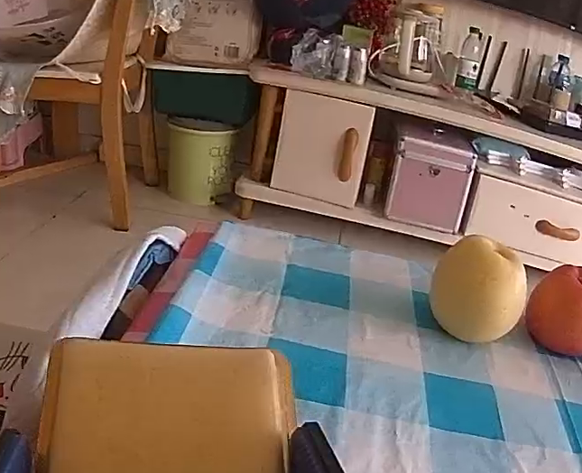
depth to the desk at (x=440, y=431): 1.1 feet
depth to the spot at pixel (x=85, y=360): 0.4 feet
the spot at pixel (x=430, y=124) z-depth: 5.1 feet
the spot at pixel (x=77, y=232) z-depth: 4.6 feet
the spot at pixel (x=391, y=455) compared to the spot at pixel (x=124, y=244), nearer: the spot at pixel (x=391, y=455)
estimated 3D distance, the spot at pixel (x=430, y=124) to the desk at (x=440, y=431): 4.4 feet
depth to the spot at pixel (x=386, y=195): 4.9 feet
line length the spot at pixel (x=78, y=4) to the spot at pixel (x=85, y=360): 4.4 feet
